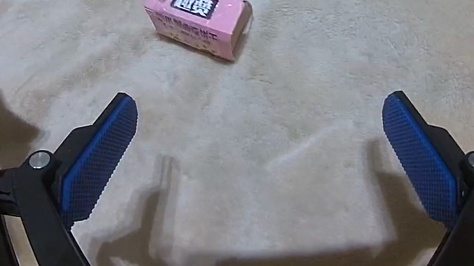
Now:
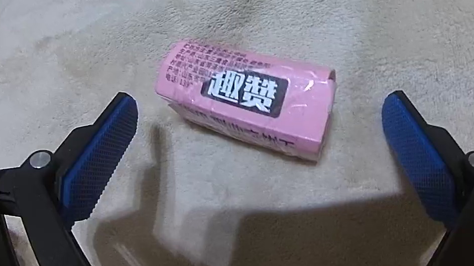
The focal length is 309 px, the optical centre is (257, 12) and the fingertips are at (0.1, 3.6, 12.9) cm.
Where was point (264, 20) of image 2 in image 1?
out of view
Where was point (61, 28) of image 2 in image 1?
out of view
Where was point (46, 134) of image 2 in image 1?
[59, 43]
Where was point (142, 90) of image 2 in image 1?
[133, 15]
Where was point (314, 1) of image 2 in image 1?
out of view
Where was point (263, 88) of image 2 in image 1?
[204, 3]
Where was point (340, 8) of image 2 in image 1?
out of view
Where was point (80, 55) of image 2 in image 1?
out of view
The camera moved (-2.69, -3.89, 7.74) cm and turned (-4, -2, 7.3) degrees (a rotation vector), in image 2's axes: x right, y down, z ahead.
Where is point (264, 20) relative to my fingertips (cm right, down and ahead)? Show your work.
In image 1: out of view, so can't triangulate
Depth ≈ 14.2 cm
Right of the camera = (x − centre x) × depth / focal length = (264 − 257) × 14.2 / 309 = 0.3 cm
Down from the camera = (y − centre y) × depth / focal length = (20 − 12) × 14.2 / 309 = 0.4 cm
From the fingertips = (right, down, depth) − fingertips = (0.3, 0.4, 14.2) − (0.1, 3.6, 12.9) = (0.2, -3.2, 1.3) cm
Is that point where the fingertips would close? no
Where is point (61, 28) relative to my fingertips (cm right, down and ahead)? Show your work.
In image 1: out of view, so can't triangulate
Depth ≈ 19.0 cm
Right of the camera ≈ -14.1 cm
Down from the camera ≈ 1.2 cm
From the fingertips = (right, down, depth) − fingertips = (-14.1, 1.2, 19.0) − (0.1, 3.6, 12.9) = (-14.2, -2.4, 6.1) cm
Is that point where the fingertips would close? no
